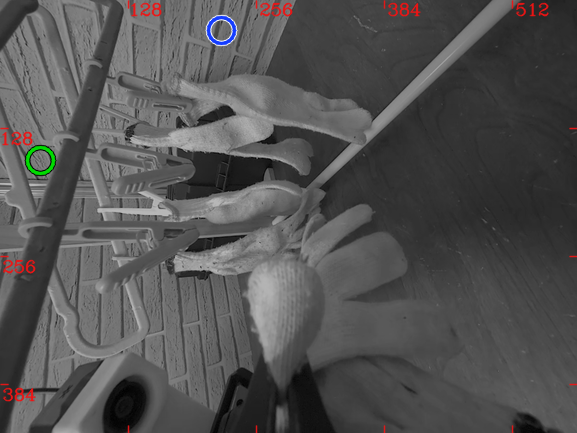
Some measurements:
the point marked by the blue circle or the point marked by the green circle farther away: point marked by the green circle
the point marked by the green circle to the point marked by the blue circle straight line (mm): 552
